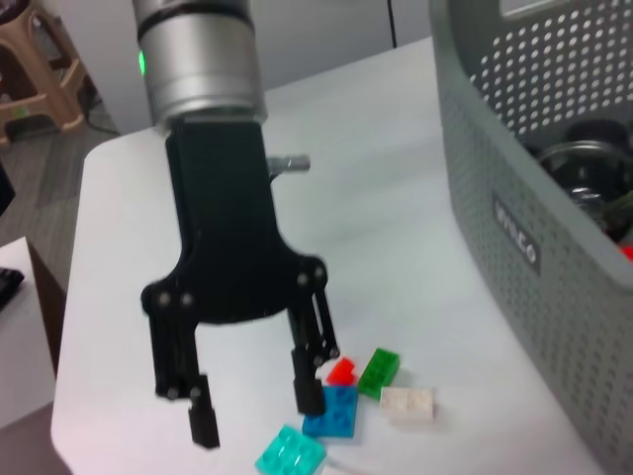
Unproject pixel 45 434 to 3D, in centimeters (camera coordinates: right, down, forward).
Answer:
(-33.1, 23.2, 72.5)

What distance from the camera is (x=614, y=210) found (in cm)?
39.4

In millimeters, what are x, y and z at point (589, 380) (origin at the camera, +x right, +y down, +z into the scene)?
(127, 66, 287)

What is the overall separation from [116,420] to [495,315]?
268 mm

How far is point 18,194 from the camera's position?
82.71 inches

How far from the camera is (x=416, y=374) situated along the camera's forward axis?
0.387 m

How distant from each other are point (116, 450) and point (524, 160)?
31.2 cm

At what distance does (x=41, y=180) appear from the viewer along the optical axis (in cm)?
213.3

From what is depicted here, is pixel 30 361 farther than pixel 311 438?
Yes

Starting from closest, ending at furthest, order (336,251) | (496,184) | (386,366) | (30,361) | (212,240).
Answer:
(212,240)
(496,184)
(386,366)
(336,251)
(30,361)

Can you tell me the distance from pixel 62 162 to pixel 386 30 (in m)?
1.741

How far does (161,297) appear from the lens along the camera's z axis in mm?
253

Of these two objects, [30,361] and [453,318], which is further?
[30,361]

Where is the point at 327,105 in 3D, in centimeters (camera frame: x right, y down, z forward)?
(0.6, -14.8, 65.4)

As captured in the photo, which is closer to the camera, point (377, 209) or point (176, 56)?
point (176, 56)

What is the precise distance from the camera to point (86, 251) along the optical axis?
55.8 centimetres

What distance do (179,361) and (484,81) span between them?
1.044ft

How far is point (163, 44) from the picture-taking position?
0.264 meters

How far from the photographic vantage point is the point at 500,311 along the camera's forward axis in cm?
40.6

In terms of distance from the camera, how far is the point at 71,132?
2.346 metres

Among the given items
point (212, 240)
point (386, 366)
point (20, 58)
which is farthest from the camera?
point (20, 58)

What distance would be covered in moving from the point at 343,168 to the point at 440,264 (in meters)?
0.158

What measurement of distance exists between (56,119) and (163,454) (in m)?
2.221
